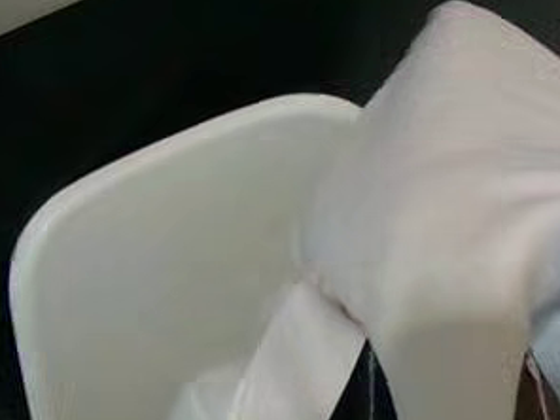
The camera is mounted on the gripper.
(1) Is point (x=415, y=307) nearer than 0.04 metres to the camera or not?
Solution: no
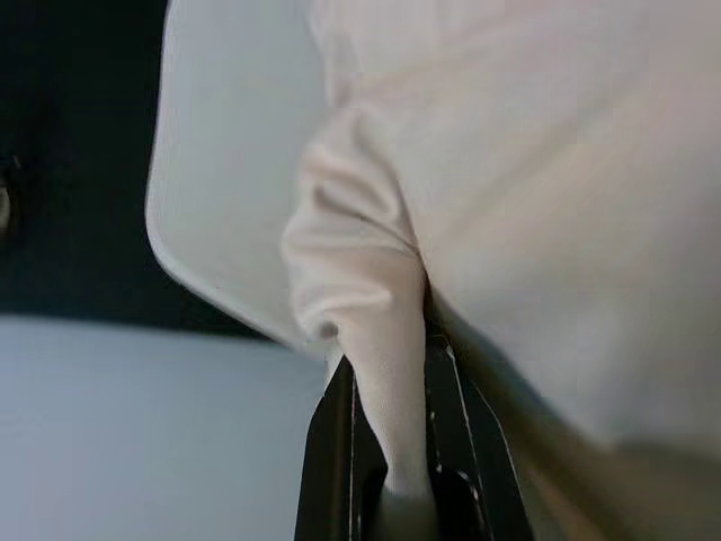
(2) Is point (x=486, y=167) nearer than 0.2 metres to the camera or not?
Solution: yes
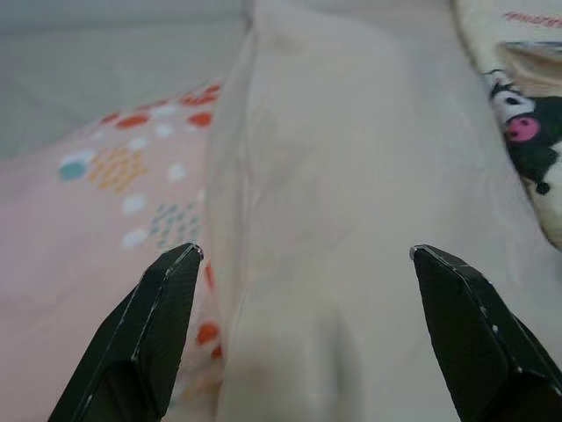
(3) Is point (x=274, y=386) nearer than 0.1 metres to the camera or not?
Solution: no
